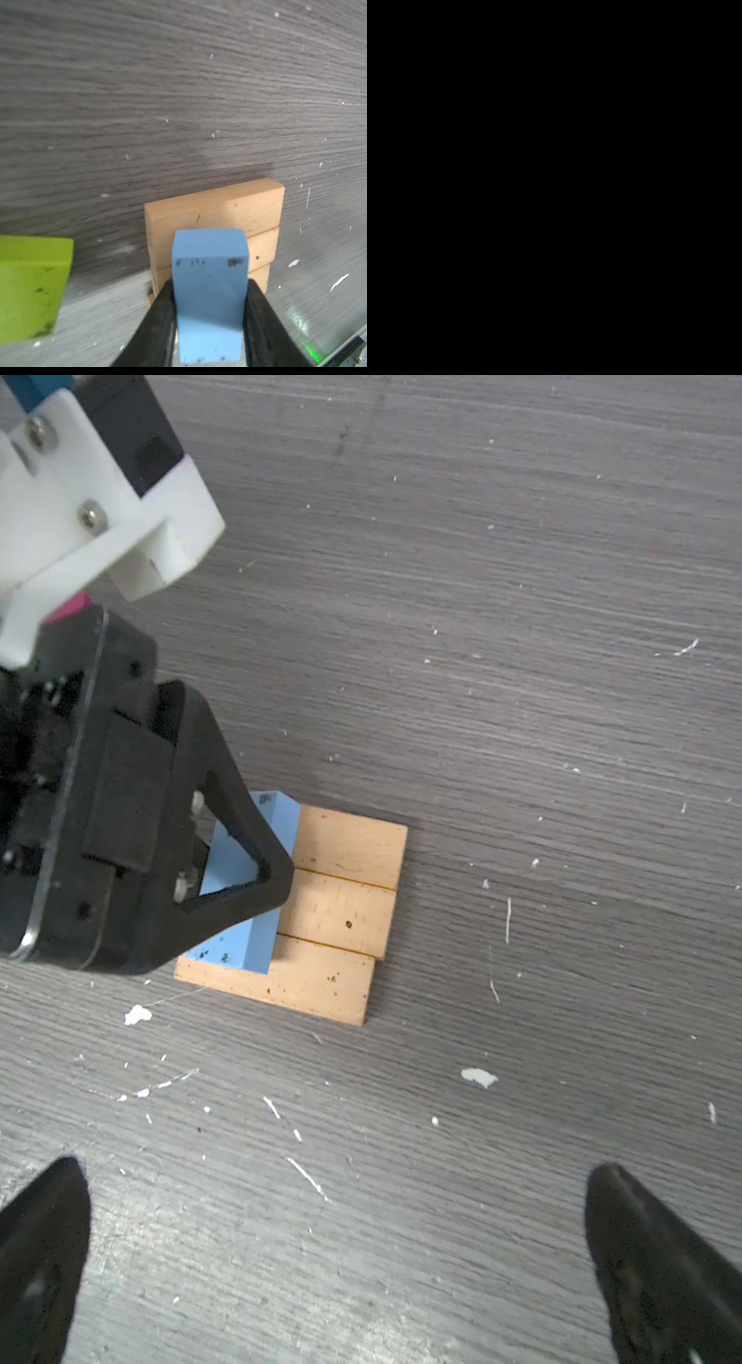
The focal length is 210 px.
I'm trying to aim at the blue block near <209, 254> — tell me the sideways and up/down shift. right 0.1 centimeters / up 3.1 centimeters
